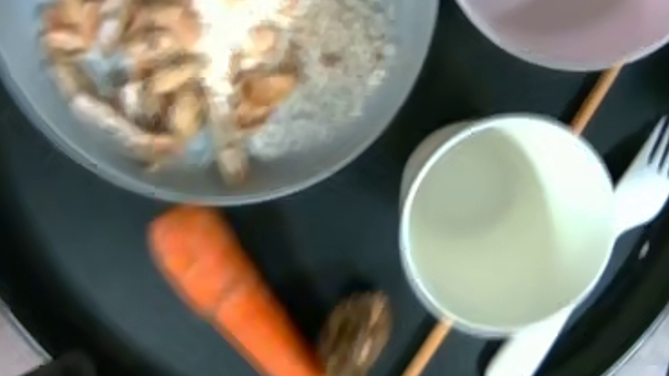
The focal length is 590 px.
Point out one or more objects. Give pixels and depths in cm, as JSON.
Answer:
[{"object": "large round black tray", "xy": [53, 272], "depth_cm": 28.5}]

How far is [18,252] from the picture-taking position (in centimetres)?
28.1

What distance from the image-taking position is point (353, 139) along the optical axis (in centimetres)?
25.9

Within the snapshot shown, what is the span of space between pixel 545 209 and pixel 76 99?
7.87 inches

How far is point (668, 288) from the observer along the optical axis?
27.3 cm

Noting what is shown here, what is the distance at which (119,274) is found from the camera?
0.938 feet

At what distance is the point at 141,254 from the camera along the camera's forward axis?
0.28 m

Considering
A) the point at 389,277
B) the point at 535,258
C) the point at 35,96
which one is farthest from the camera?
the point at 389,277

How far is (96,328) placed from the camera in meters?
0.29

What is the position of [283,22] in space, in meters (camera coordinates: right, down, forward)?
(-0.021, -0.069, 0.244)

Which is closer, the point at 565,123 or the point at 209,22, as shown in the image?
the point at 209,22

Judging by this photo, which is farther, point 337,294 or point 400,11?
point 337,294

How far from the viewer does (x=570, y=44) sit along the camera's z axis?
0.766ft

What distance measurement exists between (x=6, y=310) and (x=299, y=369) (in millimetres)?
133

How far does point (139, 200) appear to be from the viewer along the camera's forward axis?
0.914 ft

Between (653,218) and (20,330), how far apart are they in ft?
0.99

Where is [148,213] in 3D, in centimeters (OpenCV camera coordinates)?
(-8.5, 1.1, 28.0)

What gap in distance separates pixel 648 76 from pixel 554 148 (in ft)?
0.35
